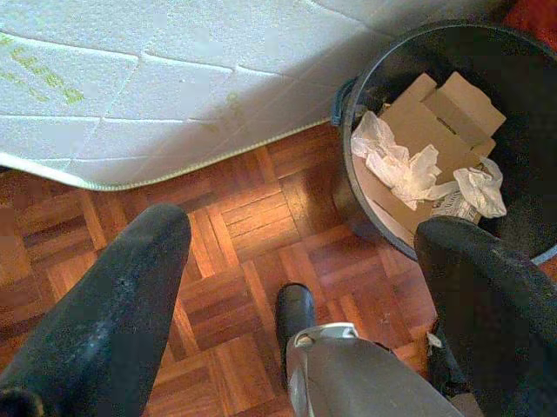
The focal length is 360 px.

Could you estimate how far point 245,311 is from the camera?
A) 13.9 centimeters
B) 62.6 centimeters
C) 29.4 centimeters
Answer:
B
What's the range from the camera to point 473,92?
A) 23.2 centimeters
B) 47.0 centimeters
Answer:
B
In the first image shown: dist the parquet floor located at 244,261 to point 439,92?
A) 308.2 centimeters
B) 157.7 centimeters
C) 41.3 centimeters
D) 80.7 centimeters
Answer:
C
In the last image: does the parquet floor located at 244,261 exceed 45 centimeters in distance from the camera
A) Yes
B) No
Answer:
A
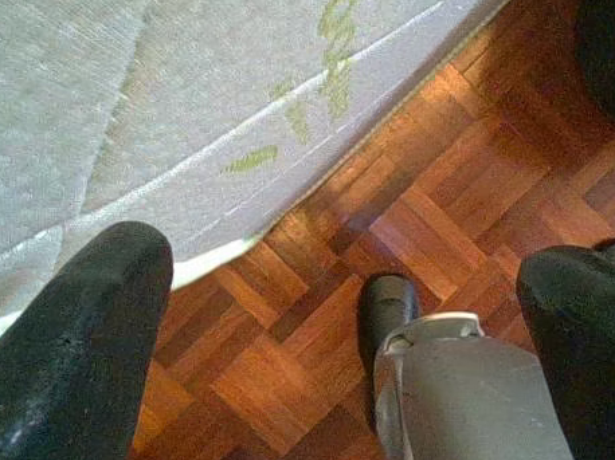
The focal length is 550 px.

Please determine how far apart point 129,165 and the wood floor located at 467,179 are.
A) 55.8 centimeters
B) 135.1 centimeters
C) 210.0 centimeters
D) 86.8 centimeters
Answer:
A
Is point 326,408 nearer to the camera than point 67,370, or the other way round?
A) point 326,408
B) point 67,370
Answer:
B
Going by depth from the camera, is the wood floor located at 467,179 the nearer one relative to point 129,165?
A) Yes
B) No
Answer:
B
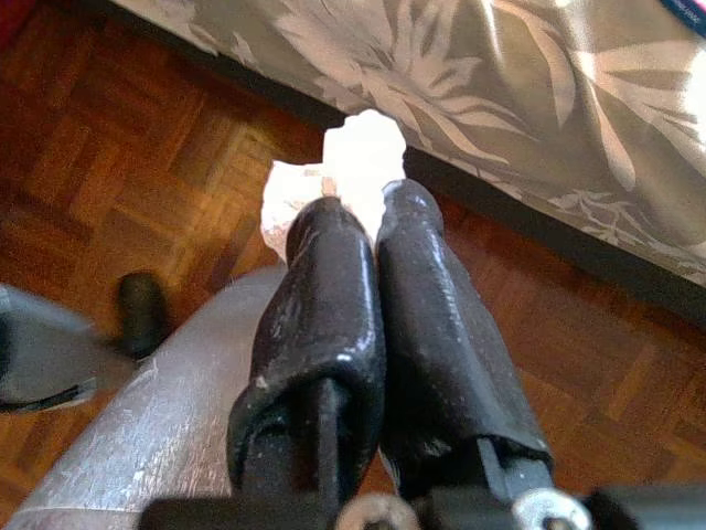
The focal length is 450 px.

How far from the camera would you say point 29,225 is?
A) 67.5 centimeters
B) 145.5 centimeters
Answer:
A
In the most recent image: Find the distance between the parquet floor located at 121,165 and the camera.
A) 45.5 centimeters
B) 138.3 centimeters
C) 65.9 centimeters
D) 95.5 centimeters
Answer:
C
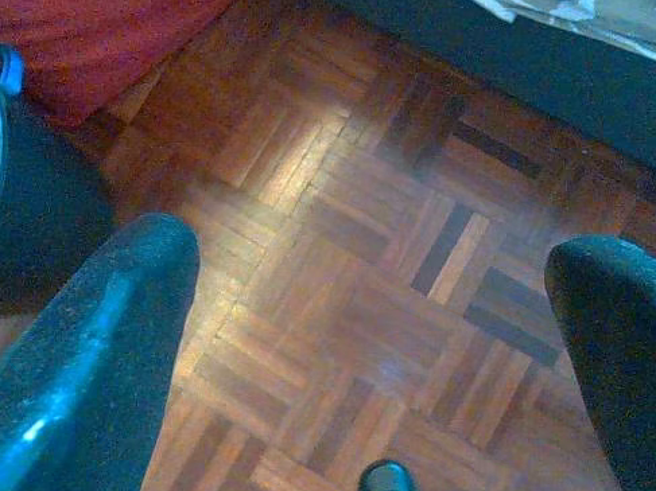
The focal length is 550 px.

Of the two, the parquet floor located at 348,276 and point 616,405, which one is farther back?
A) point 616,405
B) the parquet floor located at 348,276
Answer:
B
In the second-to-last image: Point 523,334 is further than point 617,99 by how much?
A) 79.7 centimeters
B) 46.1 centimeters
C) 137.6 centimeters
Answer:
B
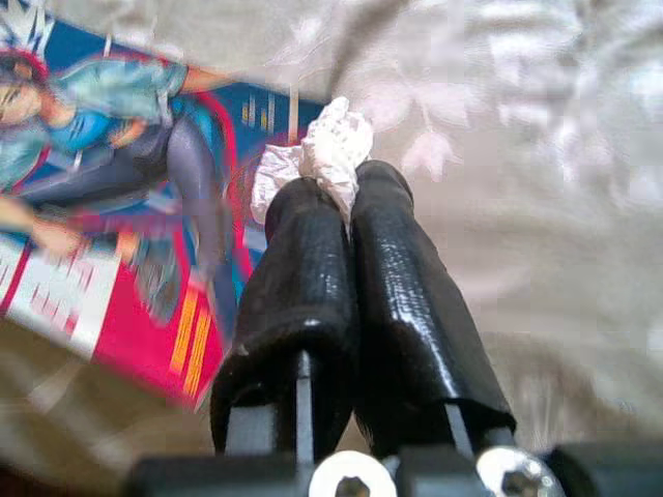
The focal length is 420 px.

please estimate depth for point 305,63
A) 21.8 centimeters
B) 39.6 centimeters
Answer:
A
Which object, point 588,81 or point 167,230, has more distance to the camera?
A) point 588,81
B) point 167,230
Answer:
A
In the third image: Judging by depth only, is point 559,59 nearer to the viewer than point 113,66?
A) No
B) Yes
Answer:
B
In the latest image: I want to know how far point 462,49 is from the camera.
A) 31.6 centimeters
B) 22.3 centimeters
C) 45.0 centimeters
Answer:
B
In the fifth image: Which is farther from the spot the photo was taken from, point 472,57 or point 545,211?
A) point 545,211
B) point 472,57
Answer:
B
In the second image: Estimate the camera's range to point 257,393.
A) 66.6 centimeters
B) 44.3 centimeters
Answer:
A
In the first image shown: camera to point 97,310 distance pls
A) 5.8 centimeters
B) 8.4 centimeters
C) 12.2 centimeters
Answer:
A
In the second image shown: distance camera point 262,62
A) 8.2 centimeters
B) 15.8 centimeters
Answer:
B
